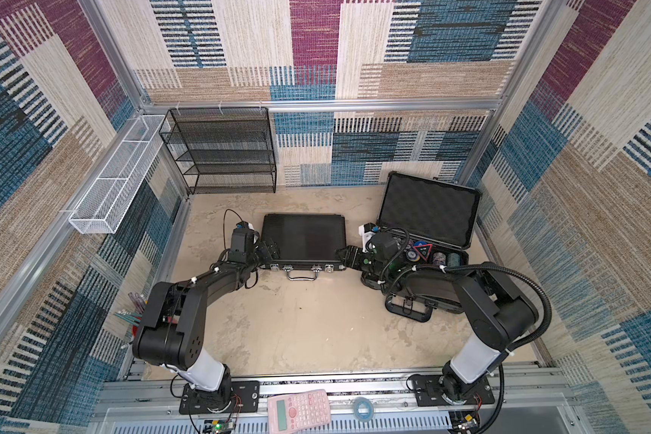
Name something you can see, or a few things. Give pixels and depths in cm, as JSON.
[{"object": "black wire mesh shelf", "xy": [217, 150], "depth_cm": 111.8}, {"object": "blue tape roll", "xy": [368, 402], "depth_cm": 72.7}, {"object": "pink calculator", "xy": [294, 413], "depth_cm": 71.2}, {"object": "white wire mesh basket", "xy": [103, 207], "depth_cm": 71.9}]
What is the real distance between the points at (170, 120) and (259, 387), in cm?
85.7
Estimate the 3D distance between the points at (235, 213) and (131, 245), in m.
0.350
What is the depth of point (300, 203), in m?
1.177
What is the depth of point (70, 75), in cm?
68.1
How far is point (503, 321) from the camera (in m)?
0.476
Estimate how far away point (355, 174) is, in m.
1.230
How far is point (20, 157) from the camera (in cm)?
56.1
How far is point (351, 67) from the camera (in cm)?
87.8
